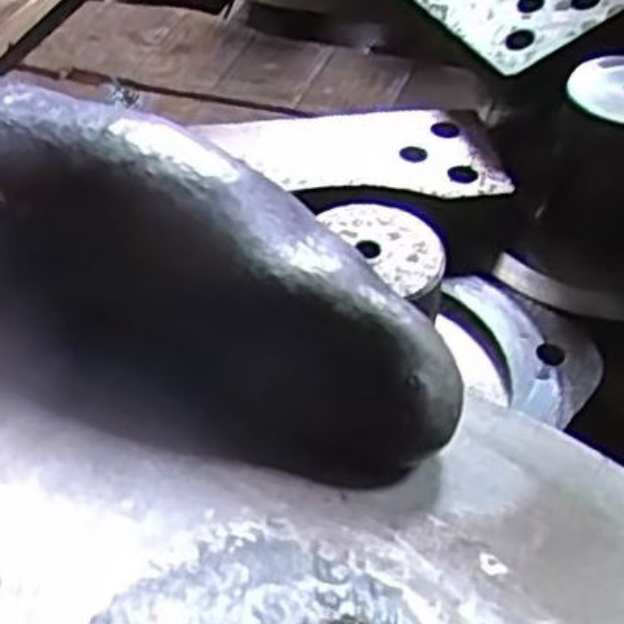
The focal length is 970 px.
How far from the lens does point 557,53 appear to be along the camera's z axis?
0.380m

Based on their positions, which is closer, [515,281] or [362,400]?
[362,400]

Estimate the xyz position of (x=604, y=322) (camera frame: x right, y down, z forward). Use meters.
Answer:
(0.108, 0.004, 0.366)

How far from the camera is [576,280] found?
0.382 meters

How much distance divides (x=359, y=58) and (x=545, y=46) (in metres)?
0.144

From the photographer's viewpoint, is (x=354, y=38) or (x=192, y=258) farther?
(x=354, y=38)

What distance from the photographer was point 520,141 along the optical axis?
0.429 m

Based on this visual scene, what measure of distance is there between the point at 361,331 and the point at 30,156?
5.4cm

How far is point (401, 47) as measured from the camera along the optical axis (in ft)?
1.608

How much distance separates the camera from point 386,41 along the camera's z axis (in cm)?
49.7

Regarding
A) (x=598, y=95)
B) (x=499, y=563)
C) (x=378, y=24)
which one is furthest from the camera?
(x=378, y=24)

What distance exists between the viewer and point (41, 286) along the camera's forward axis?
14.1cm

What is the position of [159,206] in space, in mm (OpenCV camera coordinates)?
(-22, -15, 137)

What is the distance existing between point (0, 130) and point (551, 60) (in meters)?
0.283

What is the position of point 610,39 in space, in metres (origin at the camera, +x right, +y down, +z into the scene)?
(0.118, -0.108, 0.388)

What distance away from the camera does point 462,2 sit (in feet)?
1.390

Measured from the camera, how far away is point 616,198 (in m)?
0.365

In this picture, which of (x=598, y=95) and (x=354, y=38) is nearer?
(x=598, y=95)

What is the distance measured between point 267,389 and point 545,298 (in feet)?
0.855

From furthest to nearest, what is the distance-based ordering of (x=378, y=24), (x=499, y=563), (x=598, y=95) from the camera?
(x=378, y=24) → (x=598, y=95) → (x=499, y=563)

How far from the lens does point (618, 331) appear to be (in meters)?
0.365

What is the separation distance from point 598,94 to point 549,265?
68 millimetres
